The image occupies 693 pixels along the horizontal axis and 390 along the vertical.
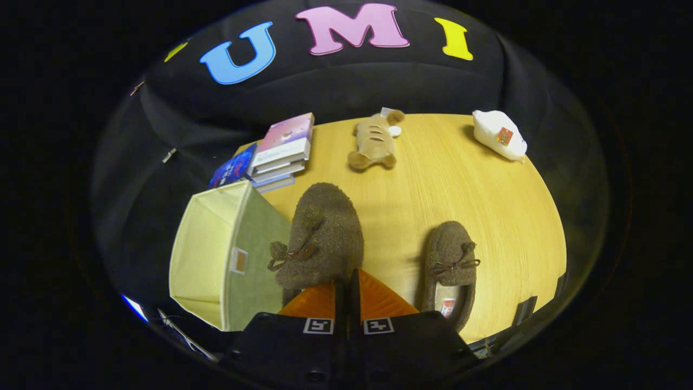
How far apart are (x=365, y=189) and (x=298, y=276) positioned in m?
0.326

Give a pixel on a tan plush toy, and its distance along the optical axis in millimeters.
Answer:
(373,143), 414 millimeters

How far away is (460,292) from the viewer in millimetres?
189

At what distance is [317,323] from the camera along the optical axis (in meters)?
0.062

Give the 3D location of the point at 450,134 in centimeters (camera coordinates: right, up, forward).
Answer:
(32.5, 25.5, 48.2)

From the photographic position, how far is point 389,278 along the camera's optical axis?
0.941ft

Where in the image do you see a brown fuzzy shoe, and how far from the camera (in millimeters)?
[325, 233], 143 millimeters

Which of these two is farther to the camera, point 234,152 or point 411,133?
point 234,152

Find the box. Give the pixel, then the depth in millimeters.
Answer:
[216,260], 329 millimeters

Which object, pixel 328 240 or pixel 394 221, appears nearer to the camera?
pixel 328 240

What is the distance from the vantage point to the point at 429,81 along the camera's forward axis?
49.8 centimetres

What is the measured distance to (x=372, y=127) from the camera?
45.4cm

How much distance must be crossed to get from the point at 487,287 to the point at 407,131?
0.552m

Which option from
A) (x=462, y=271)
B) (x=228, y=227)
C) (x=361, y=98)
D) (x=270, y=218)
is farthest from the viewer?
(x=361, y=98)

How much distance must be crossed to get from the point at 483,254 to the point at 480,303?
0.110m

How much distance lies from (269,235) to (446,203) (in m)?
0.362

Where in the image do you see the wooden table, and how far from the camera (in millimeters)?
(487, 216), 301 millimeters

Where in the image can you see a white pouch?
(498, 135)

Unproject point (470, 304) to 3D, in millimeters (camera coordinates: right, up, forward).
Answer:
(163, -161, 161)

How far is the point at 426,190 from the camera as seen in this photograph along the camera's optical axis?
379 mm

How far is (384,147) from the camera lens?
16.27 inches

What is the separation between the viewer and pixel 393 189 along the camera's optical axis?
400mm
